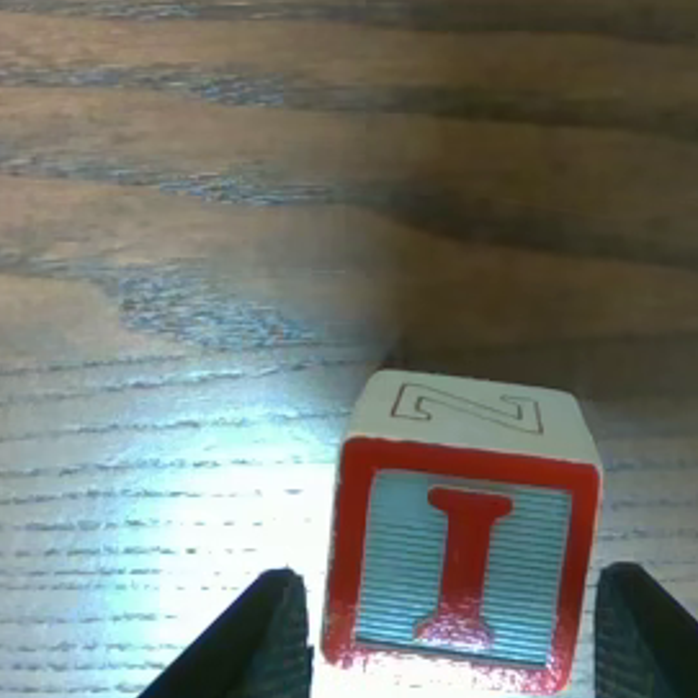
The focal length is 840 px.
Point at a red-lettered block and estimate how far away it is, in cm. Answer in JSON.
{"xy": [467, 498], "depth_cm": 9.3}
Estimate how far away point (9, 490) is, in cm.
12.9
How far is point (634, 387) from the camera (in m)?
0.122
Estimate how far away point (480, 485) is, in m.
0.092
